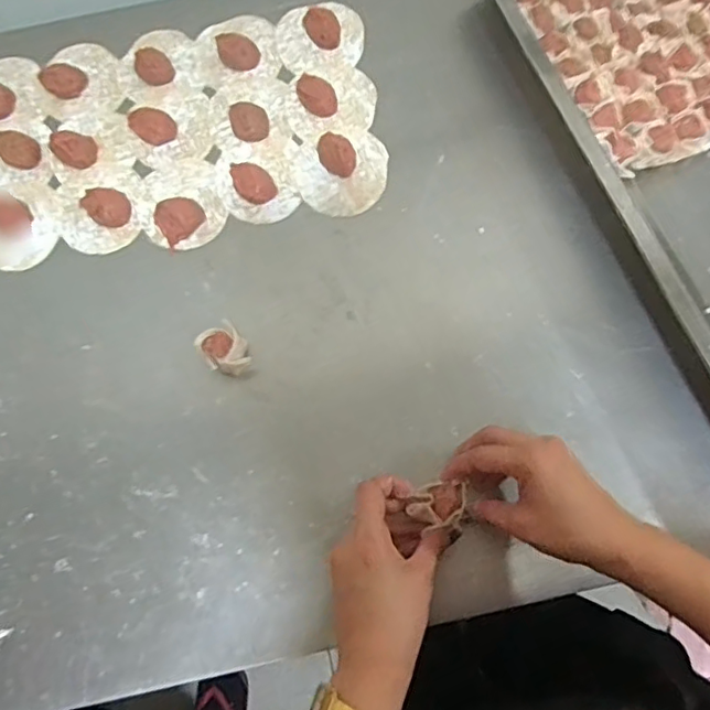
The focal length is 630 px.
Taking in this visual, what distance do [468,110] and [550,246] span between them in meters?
0.14

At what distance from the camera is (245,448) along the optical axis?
498 mm

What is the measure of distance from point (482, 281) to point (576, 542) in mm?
226

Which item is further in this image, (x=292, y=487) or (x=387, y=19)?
(x=387, y=19)

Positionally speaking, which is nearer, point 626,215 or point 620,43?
point 626,215

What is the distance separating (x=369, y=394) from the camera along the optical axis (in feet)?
1.65

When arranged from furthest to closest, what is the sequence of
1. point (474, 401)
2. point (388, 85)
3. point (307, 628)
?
1. point (388, 85)
2. point (474, 401)
3. point (307, 628)

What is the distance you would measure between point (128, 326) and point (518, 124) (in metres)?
0.38

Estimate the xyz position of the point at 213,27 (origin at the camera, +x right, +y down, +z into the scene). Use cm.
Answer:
(-13.4, -31.1, 60.1)

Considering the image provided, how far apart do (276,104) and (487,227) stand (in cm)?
22.0

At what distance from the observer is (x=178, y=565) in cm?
47.8

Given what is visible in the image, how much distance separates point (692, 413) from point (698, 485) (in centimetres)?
5.5

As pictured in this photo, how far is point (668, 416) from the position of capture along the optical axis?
49.7 centimetres

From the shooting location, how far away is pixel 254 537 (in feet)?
1.58

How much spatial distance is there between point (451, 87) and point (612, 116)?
140 mm

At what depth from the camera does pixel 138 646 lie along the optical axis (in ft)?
1.53

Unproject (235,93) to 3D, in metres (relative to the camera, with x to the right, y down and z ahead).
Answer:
(-0.109, -0.238, 0.578)

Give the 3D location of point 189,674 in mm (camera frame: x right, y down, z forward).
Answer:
(-120, 231, 459)

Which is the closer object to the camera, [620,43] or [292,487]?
[292,487]

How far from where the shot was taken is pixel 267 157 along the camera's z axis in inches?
22.11

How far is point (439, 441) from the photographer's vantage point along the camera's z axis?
0.49 meters

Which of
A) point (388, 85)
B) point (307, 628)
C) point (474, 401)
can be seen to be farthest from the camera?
point (388, 85)

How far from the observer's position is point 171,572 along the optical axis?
1.565ft
